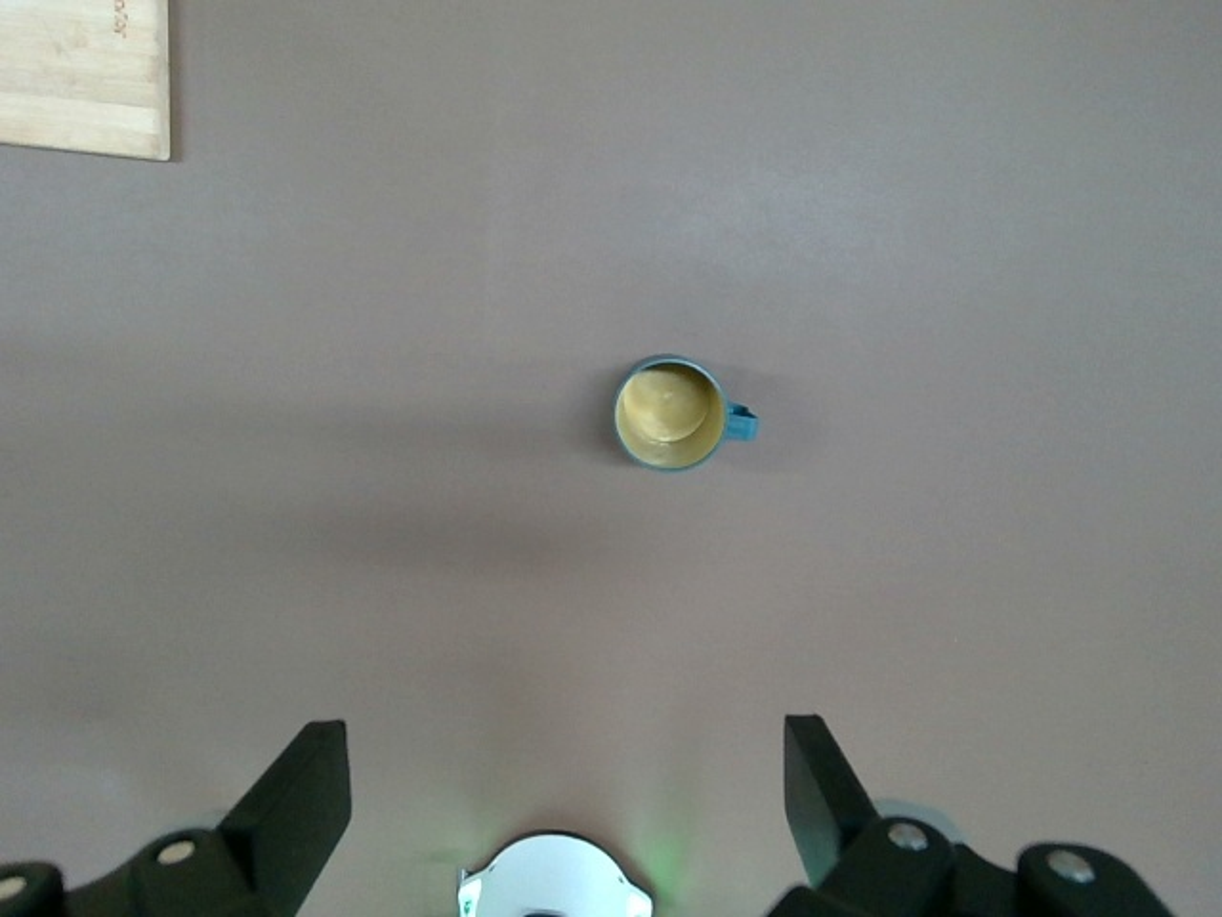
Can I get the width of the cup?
96mm
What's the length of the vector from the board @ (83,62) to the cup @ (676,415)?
545mm
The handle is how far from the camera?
598mm
